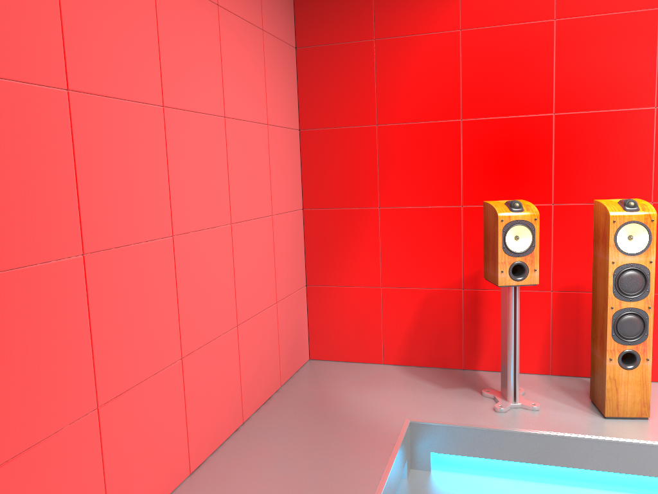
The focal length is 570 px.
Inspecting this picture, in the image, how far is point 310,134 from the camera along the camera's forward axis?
3580mm

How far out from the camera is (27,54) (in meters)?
1.57

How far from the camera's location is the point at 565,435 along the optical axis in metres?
2.59

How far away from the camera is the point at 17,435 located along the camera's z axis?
1538 mm

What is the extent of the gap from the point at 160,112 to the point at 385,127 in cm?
162

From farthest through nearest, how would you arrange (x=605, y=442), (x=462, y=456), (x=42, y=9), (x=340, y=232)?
(x=340, y=232) > (x=462, y=456) > (x=605, y=442) > (x=42, y=9)

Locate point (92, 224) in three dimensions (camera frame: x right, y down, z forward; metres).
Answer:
(-0.75, -0.07, 1.81)

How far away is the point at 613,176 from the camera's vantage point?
3101 mm

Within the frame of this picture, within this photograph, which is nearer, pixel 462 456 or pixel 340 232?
pixel 462 456

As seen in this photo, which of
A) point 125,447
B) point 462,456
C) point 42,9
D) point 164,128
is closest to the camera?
point 42,9

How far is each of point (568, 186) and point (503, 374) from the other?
111cm

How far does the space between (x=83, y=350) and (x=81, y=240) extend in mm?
342

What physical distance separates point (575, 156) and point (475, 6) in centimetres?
101

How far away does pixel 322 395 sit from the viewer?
316 centimetres

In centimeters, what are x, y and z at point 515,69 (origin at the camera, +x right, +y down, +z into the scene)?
(104, -99, 318)

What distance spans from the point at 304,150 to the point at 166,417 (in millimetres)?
1947

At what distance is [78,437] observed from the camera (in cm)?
175

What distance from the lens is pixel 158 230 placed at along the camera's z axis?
2.15m

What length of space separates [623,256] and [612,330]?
35 cm

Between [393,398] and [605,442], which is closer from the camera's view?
[605,442]

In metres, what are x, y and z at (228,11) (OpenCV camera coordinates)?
(-0.47, -1.11, 2.69)

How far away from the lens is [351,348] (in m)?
3.69

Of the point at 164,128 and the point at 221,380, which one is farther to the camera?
the point at 221,380
